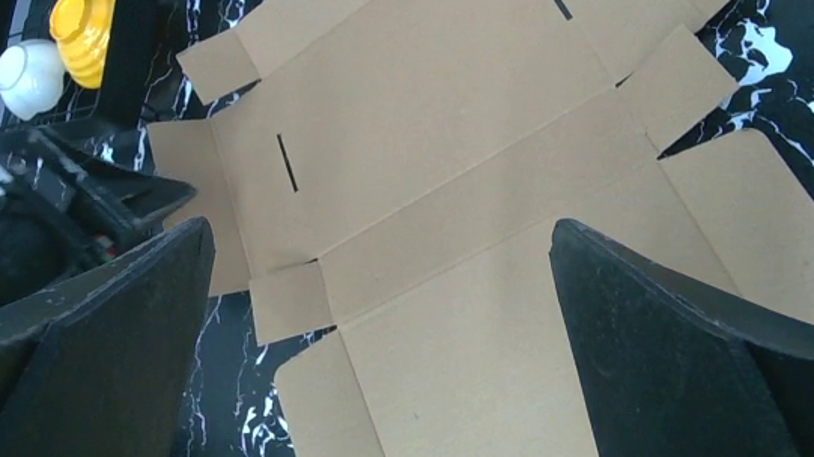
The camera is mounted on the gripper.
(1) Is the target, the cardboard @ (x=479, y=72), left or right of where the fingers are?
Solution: right
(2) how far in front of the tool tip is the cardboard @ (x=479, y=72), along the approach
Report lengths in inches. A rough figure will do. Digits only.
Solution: 10
